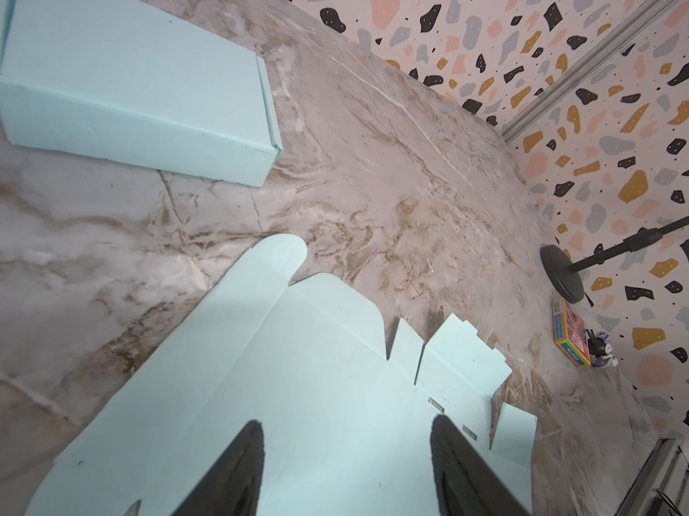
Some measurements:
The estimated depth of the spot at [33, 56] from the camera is sixteen centimetres.
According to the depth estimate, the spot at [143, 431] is fifteen centimetres from the camera.
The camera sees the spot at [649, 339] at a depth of fifty-eight centimetres.
